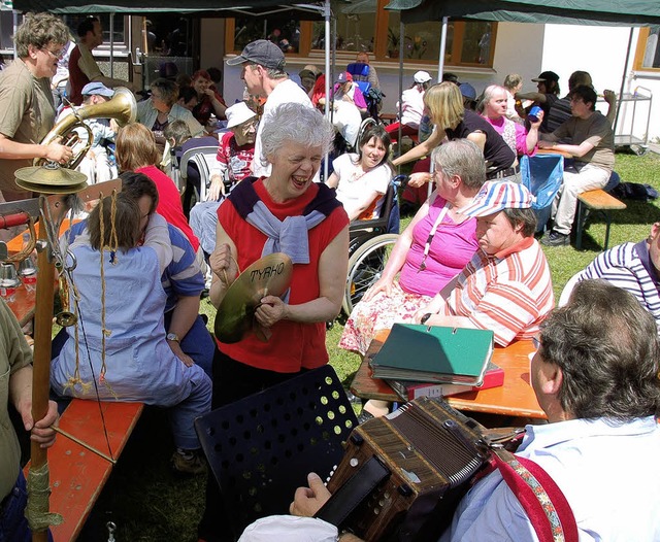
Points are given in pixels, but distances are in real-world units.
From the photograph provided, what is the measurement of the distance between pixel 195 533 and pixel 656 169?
8.79 m

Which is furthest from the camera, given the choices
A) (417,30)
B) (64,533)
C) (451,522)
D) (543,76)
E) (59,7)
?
(417,30)

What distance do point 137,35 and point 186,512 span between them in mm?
10643

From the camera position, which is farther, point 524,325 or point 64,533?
point 524,325

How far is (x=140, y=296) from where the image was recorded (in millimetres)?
2732

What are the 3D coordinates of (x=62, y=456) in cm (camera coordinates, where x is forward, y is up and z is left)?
(247, -67, 96)

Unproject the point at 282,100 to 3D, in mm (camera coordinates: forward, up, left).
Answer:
(4270, 1056, 297)

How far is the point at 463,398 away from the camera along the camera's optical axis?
2.44 m

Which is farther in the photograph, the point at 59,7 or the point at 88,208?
the point at 59,7

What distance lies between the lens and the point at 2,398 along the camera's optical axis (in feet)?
5.86

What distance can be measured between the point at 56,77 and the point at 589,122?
20.8 feet

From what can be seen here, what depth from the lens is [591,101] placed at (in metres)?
7.18

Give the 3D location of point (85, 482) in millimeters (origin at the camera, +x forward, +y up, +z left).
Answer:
(2342, -719, 831)

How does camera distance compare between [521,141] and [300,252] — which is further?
[521,141]

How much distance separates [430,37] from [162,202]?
9739 millimetres

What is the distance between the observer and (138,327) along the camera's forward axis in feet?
8.96

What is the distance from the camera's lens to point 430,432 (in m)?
1.65

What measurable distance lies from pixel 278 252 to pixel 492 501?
3.71 feet

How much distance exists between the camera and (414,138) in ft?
31.9

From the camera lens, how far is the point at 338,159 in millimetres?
5012

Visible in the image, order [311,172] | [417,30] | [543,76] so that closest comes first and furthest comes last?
[311,172]
[543,76]
[417,30]

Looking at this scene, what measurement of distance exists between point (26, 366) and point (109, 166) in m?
4.06

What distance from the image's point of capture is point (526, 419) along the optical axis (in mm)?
2828
